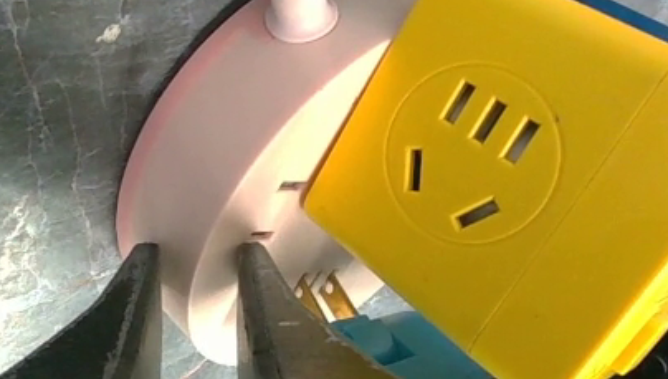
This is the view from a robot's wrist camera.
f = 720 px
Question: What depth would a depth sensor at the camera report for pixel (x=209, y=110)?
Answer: ~13.6 cm

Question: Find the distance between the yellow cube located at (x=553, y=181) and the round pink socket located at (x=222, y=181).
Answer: ~5.6 cm

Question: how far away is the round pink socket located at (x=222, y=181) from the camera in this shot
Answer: ~13.3 cm

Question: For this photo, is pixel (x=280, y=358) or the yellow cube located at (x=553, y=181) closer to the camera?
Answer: pixel (x=280, y=358)

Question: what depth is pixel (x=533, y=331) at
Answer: ~12.4 cm

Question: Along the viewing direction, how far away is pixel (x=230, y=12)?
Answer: ~14.4 cm

